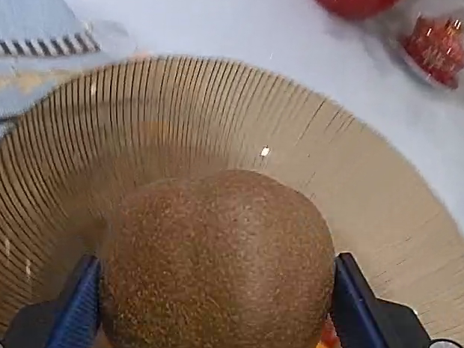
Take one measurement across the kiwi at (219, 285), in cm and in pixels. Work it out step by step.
Actual size: about 5.1 cm
Edges: (101, 293), (331, 278)
Size in pixels = sqrt((331 - 101)^2 + (293 - 278)^2) = 230 px
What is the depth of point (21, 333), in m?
0.078
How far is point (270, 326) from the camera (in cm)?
8.7
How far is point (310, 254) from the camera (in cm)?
9.7
